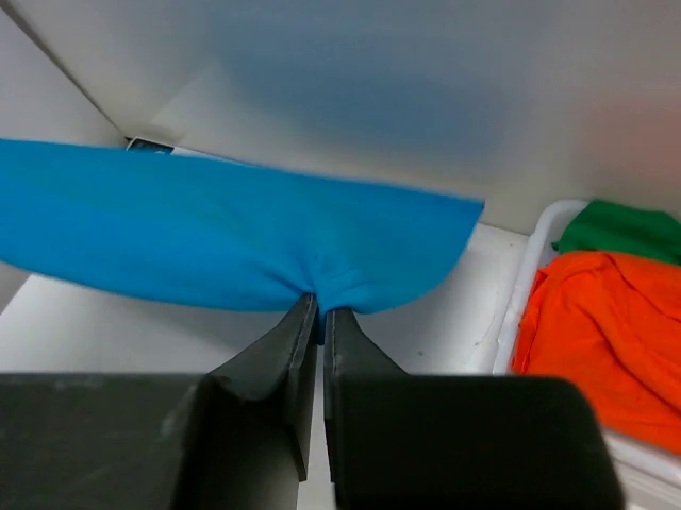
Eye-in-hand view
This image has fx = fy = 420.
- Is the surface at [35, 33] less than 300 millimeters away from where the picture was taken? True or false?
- false
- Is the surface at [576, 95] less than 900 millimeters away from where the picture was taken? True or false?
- true
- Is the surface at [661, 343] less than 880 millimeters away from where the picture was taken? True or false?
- true
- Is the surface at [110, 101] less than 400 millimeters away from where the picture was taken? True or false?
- false
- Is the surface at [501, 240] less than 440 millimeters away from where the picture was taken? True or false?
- false
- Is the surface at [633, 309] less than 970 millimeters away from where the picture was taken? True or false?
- true
